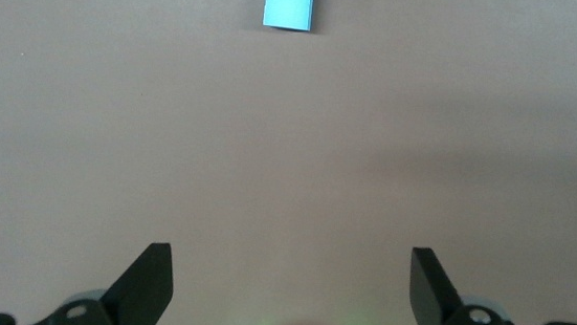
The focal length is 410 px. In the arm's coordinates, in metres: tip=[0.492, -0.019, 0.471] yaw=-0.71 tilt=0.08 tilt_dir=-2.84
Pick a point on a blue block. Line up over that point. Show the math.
Blue block: at (289, 5)
Where the gripper would land: (323, 109)
Gap right in the image ~ -0.041 m
Gap up in the image ~ 0.151 m
Image right, in the arm's axes = (cos(yaw), sin(yaw)) = (cos(-0.71), sin(-0.71)) = (0.758, -0.652)
Image up, in the arm's axes = (-sin(yaw), cos(yaw)) = (0.652, 0.758)
Move = gap right * image right + gap up * image up = -0.041 * (0.758, -0.652) + 0.151 * (0.652, 0.758) = (0.067, 0.141) m
Target = tip + move = (0.492, -0.019) + (0.067, 0.141) = (0.559, 0.122) m
Length of the move = sqrt(0.067**2 + 0.141**2) = 0.156 m
Lined up before moving (within 0.02 m)? 0.156 >= 0.02, so no
